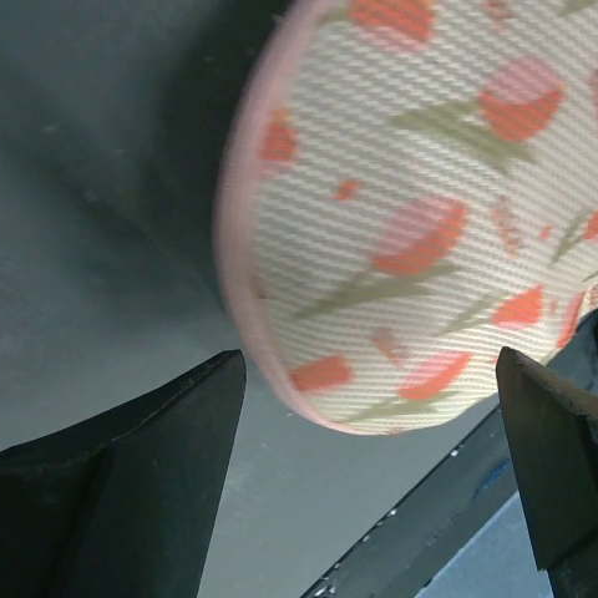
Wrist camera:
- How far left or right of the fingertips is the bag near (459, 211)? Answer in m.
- 0.024 m right, more or less.
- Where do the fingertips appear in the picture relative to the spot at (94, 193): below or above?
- In the picture, the fingertips are below the spot at (94, 193).
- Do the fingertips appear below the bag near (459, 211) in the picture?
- Yes.
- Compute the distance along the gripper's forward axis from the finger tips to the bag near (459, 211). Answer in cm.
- 2.1 cm.
